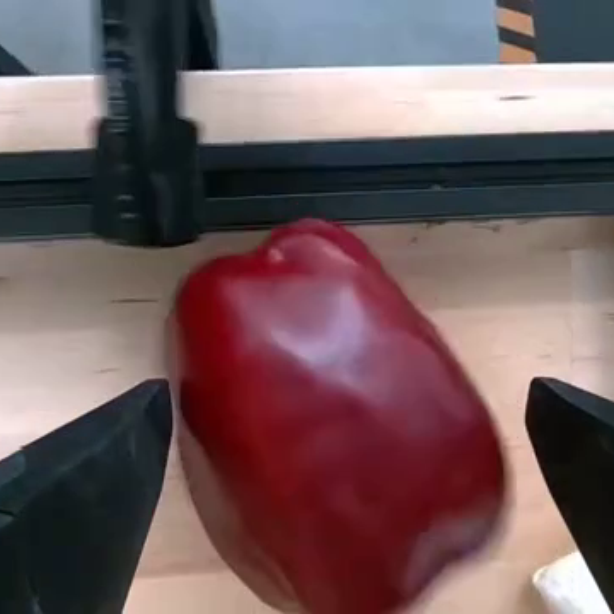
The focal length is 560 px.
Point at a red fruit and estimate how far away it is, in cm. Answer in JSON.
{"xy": [333, 434], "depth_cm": 9.9}
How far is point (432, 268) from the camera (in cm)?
15.7
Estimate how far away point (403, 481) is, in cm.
10.0
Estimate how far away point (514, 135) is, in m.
0.142
